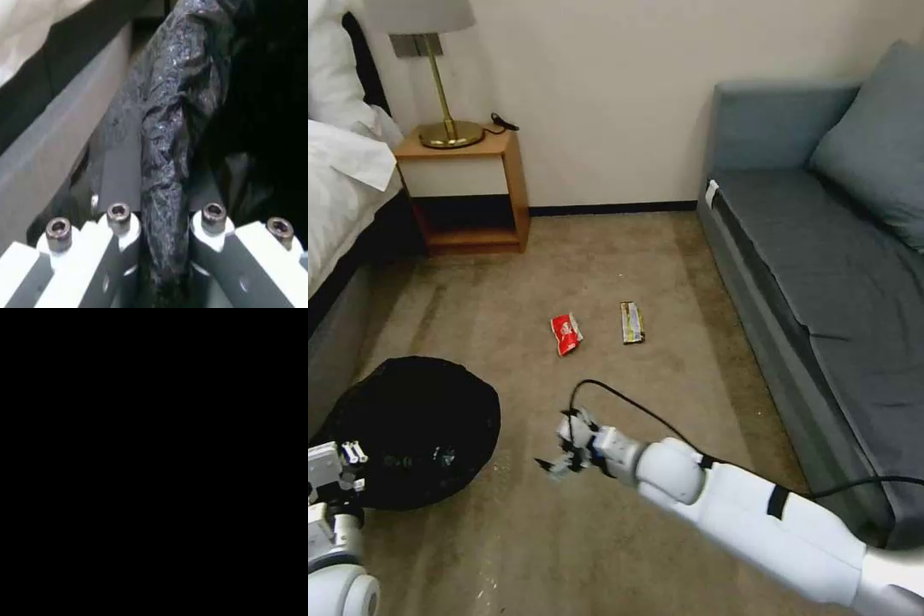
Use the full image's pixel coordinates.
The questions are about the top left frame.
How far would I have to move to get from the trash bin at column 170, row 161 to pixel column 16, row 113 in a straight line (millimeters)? 423 millimeters.
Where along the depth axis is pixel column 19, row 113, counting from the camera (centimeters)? 46 centimeters.
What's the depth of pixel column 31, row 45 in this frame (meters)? 0.43 meters.
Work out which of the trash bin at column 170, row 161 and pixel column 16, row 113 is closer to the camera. The trash bin at column 170, row 161.
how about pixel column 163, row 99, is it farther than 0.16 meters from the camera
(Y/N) N.
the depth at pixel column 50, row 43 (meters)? 0.52 meters.
